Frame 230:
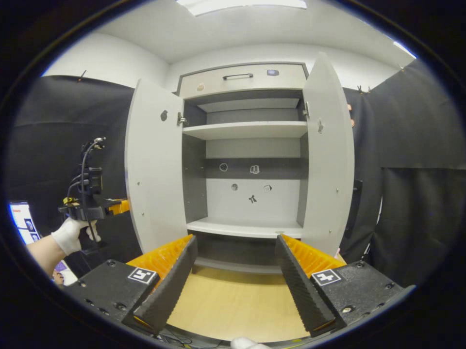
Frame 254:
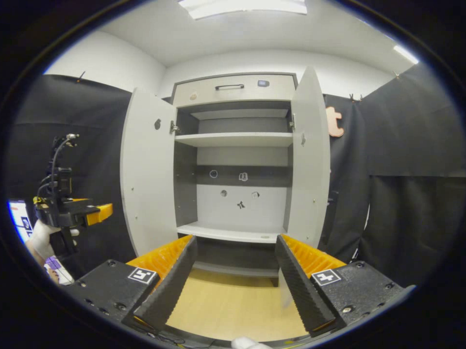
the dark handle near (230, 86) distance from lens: 0.553 m
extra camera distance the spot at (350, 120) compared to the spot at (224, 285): 0.299 m
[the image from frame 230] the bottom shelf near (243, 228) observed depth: 0.672 m
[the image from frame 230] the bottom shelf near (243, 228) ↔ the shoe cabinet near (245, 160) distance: 0.416 m
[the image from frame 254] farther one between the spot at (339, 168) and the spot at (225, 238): the spot at (339, 168)
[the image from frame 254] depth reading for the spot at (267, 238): 0.589 m
